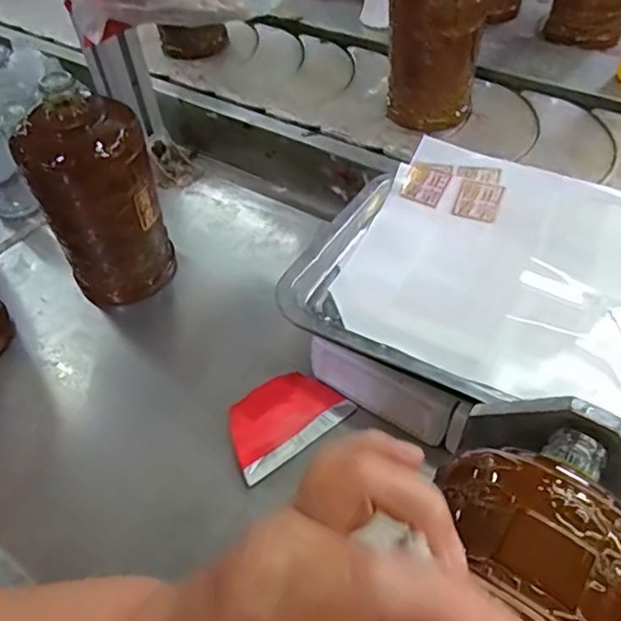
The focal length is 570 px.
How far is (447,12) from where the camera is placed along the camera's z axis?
51.2 centimetres

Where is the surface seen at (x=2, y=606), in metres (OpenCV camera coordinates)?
(-0.122, 0.117, 0.222)

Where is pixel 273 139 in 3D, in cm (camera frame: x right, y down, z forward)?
(-3.9, -17.8, 59.0)

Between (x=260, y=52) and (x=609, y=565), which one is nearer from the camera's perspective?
(x=609, y=565)

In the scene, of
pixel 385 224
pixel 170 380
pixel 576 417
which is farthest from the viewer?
pixel 170 380

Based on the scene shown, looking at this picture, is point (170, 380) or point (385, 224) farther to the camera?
point (170, 380)

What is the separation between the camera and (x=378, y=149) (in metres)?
0.57

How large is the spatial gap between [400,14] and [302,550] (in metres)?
0.51

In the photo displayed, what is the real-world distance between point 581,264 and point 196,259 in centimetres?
31.8

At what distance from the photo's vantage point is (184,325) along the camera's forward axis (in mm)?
501

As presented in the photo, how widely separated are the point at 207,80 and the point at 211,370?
363 millimetres

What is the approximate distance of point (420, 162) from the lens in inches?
19.16

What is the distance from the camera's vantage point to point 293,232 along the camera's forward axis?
54.3 cm

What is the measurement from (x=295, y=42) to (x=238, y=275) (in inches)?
15.20

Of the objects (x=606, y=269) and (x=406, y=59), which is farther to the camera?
(x=406, y=59)

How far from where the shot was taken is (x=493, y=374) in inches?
13.92

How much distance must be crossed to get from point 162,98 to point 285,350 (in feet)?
1.06

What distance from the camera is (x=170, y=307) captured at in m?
0.49

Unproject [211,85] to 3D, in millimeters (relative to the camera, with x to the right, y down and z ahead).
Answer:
(-117, -265, 665)

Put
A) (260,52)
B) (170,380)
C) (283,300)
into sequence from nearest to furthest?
(283,300)
(170,380)
(260,52)

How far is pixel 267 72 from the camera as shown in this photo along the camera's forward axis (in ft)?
2.27

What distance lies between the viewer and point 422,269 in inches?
16.88

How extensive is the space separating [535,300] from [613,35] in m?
0.47
